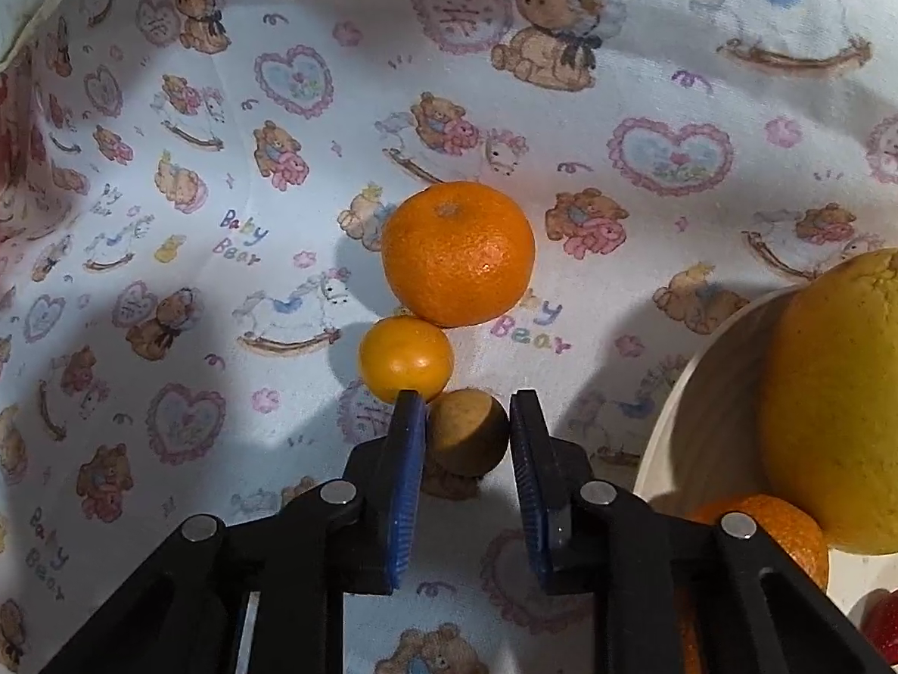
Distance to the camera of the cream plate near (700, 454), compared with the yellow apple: farther.
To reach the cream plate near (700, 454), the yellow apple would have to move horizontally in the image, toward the left.
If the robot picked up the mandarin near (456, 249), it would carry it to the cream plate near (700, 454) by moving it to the right in the frame.
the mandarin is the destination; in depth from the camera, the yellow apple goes farther
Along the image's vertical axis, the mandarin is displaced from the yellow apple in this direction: up.
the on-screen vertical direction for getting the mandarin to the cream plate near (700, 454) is down
